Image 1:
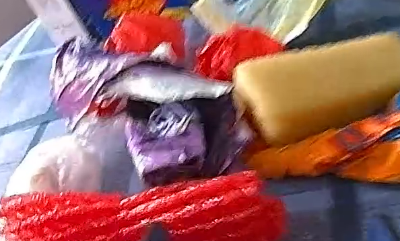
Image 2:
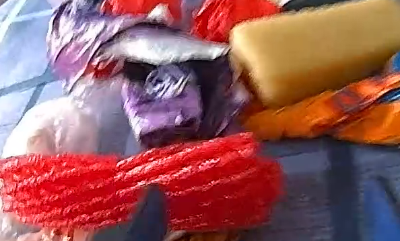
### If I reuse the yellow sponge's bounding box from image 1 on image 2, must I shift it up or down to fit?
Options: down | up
up

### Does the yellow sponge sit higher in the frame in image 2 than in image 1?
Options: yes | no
yes

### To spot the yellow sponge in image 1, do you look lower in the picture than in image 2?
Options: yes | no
yes

